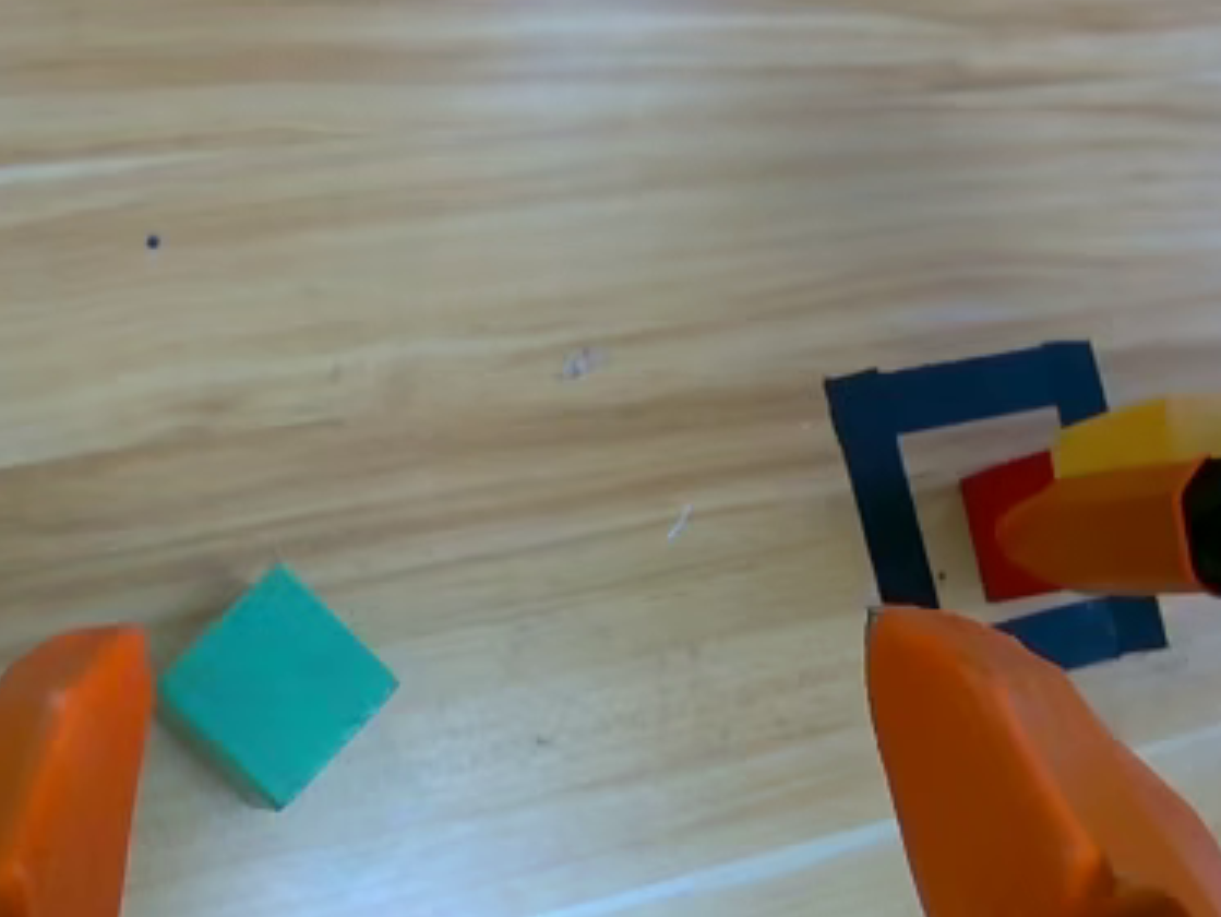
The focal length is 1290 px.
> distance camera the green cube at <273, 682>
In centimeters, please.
28.8 centimeters from the camera.
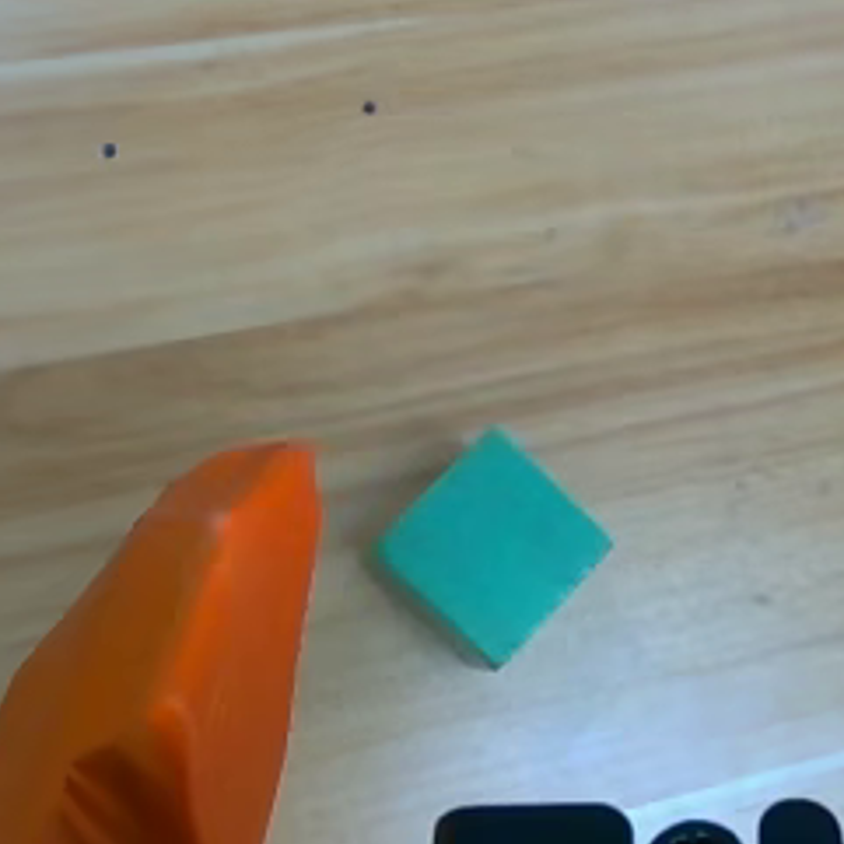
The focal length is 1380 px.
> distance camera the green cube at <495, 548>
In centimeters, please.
31.4 centimeters from the camera.
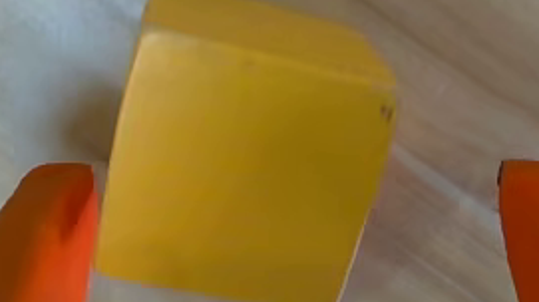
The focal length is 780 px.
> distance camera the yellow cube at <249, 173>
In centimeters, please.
11.4 centimeters from the camera.
